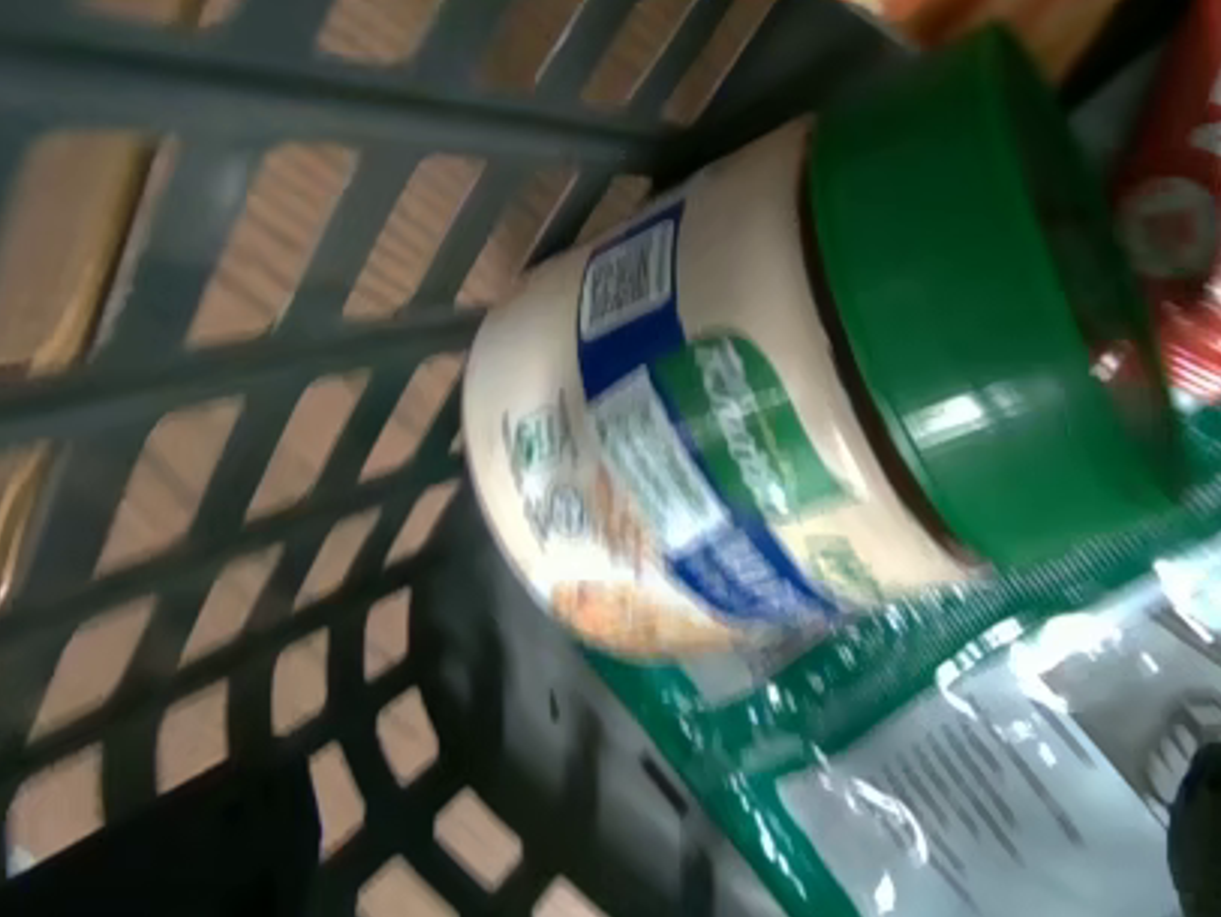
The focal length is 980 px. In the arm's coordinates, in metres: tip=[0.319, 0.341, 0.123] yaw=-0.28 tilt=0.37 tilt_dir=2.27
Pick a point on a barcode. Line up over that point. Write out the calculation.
Barcode: pixel (630, 269)
Going straight down, the gripper lands at: (815, 638)
Error right in the image ~ -0.026 m
Error up in the image ~ 0.048 m
Image right, in the arm's axes = (cos(yaw), sin(yaw)) = (cos(-0.28), sin(-0.28)) = (0.961, -0.276)
Image up, in the arm's axes = (-sin(yaw), cos(yaw)) = (0.276, 0.961)
Move = error right * image right + error up * image up = -0.026 * (0.961, -0.276) + 0.048 * (0.276, 0.961) = (-0.012, 0.053) m
Goal = tip + move = (0.319, 0.341) + (-0.012, 0.053) = (0.307, 0.394) m
Distance to move = sqrt((-0.012)**2 + 0.053**2) = 0.054 m
Lined up before moving (within 0.02 m)? 0.054 >= 0.02, so no
